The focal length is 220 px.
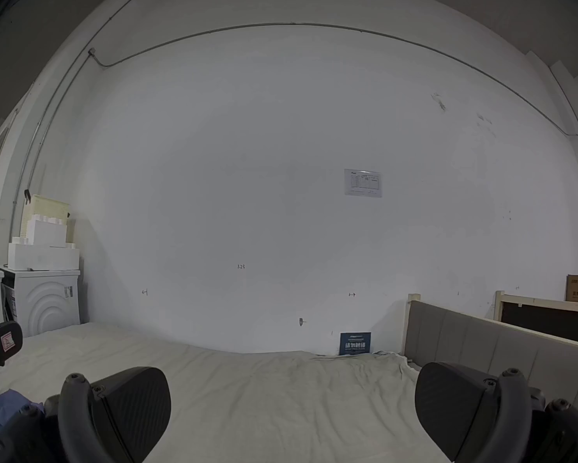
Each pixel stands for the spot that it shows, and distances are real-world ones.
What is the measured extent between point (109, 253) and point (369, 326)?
69.60 inches

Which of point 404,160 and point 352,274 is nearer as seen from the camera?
point 352,274

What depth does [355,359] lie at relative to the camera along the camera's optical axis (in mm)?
950

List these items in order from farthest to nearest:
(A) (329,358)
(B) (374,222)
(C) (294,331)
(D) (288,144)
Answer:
(D) (288,144) > (B) (374,222) > (C) (294,331) > (A) (329,358)

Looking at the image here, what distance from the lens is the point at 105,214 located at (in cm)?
127.1

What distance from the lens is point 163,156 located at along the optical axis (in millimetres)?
1310

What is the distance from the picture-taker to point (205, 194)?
1.252 meters

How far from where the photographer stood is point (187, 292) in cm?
116.3

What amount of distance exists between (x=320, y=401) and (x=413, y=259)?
0.940m

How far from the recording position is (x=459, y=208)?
119.7 cm

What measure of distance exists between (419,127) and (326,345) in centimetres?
156.3

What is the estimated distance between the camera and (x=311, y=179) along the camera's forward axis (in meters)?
1.245

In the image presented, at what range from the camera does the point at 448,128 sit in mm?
1298

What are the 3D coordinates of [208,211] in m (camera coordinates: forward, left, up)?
(1.235, 0.465, 0.122)

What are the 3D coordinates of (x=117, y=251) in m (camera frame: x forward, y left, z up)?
(1.222, 1.179, -0.098)

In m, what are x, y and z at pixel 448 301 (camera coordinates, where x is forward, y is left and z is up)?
(1.103, -1.007, -0.413)

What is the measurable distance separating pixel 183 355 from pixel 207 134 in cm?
130.7

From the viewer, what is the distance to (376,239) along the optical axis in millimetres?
1181

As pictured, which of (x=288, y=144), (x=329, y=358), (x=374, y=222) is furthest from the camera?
(x=288, y=144)

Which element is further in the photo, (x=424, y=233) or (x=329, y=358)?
(x=424, y=233)

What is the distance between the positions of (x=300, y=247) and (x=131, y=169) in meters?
1.327

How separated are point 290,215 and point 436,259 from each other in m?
0.923

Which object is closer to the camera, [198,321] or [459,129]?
[198,321]
